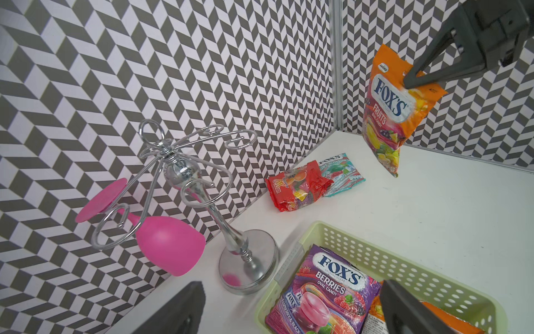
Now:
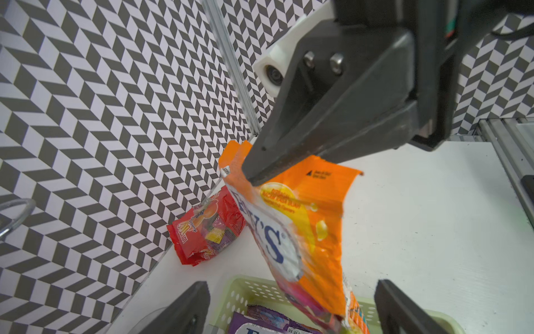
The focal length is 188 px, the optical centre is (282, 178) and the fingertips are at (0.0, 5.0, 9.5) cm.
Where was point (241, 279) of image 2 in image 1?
[322, 225]
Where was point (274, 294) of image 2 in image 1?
[342, 245]
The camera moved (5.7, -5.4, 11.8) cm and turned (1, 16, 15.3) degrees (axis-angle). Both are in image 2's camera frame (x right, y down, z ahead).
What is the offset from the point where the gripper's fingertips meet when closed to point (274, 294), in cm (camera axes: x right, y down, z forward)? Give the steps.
Match in image 1: (342, 245)
Lens distortion: small
Without the rotation = (342, 245) rotated by (-1, -16, -15.3) degrees = (303, 234)
Disparity in y = 234 - 294 = -60 px
Pixels from centre = 234 - 178 = 56 px
Depth = (focal length * move down - pixels from centre * move ahead) / disparity = (188 * (-5.4) - 56 * 11.8) / (-60) = (-1015.2 - 660.8) / (-60) = -1676 / (-60) = 27.9 cm
Right of the camera ~ -1.3 cm
Down from the camera ~ 16.0 cm
Offset = (right, down, depth) - fingertips = (-1.3, 16.0, 27.9) - (0.0, 5.0, 9.5) = (-1.3, 11.0, 18.4) cm
Would the fingertips close on that exact spot? no
